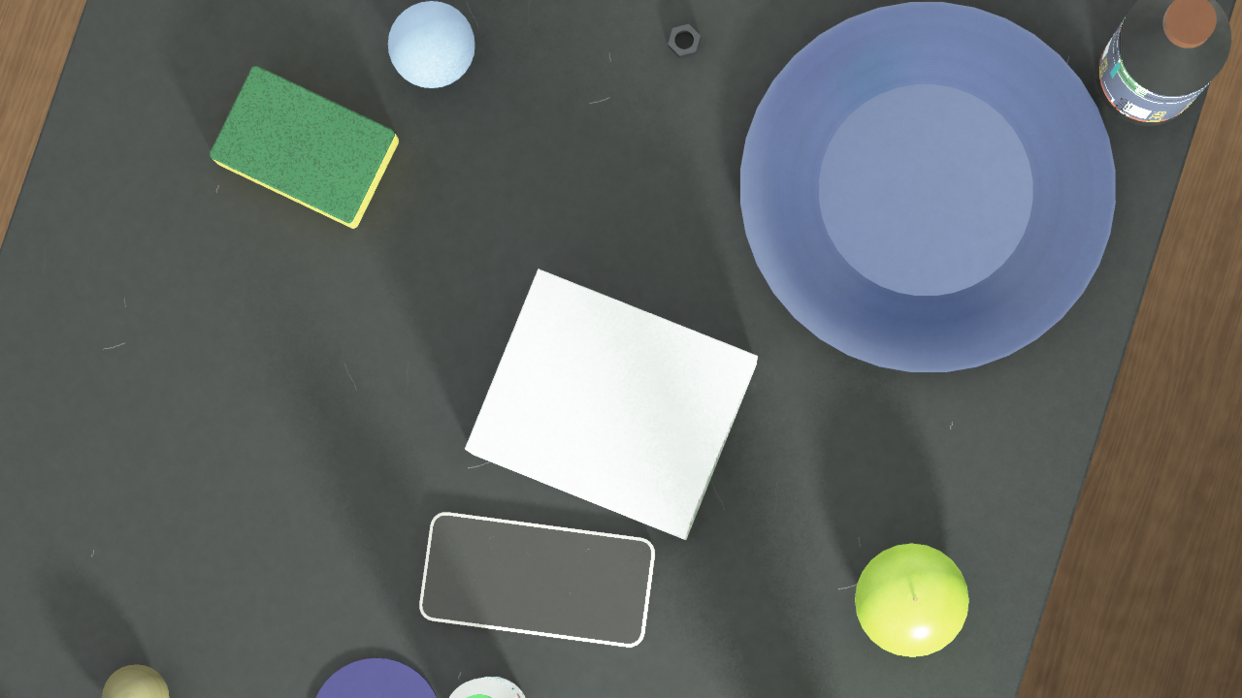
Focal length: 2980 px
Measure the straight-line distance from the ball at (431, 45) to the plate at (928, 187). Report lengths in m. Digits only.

0.34

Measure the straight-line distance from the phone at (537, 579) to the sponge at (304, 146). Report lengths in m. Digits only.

0.32

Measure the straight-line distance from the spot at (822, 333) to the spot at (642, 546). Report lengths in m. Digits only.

0.18

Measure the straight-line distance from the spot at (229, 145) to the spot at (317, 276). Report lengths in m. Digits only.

0.10

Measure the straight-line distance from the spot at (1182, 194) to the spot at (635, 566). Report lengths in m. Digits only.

1.00

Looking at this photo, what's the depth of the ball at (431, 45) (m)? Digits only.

1.92

